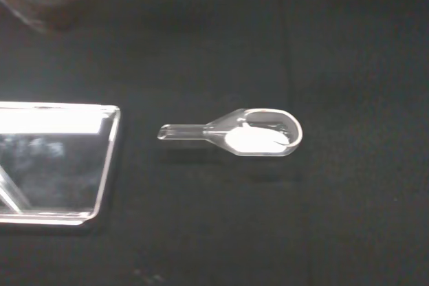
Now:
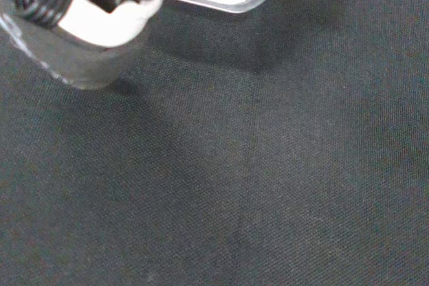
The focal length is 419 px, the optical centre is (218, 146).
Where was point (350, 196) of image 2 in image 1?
[359, 228]
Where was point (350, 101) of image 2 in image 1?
[350, 184]
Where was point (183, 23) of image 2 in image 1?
[264, 163]
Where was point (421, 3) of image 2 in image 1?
[376, 125]
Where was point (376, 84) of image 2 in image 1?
[361, 173]
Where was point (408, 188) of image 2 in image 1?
[385, 220]
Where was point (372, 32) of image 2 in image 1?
[354, 147]
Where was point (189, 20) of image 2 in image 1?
[266, 161]
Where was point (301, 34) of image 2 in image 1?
[319, 155]
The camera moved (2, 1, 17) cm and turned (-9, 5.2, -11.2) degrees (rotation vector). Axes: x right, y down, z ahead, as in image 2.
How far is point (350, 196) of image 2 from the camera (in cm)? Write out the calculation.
Match in image 1: (359, 228)
Lens distortion: small
Corrected for the turn = (359, 228) rotated by (9, -5.2, 11.2) degrees = (304, 181)
Disparity in x = 304 - 350 = -46 px
Pixels from centre = 304 - 218 = 86 px
Depth = (focal length × move right - pixels from centre × move ahead) / disparity = (419 × 2 - 86 × 17) / (-46) = (838 - 1462) / (-46) = -624 / (-46) = 13.6 cm
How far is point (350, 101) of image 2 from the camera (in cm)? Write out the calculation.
Match in image 1: (350, 184)
Lens distortion: small
Corrected for the turn = (350, 184) rotated by (9, -5.2, 11.2) degrees = (306, 139)
Disparity in x = 306 - 350 = -44 px
Pixels from centre = 306 - 218 = 88 px
Depth = (focal length × move right - pixels from centre × move ahead) / disparity = (419 × 2 - 88 × 17) / (-44) = (838 - 1496) / (-44) = -658 / (-44) = 15.0 cm
